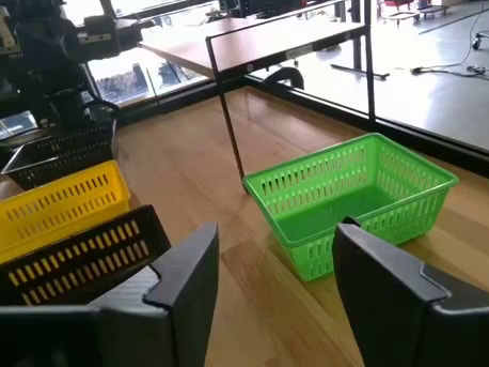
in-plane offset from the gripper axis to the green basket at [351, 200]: Right 10cm, then down 10cm
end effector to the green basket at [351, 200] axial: 24cm
